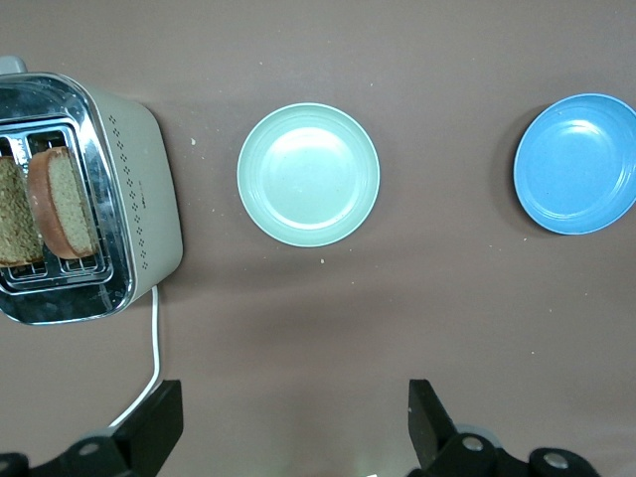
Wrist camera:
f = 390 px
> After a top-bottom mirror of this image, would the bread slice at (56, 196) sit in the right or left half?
left
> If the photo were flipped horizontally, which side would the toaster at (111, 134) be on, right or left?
right
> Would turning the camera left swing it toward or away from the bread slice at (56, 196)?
toward
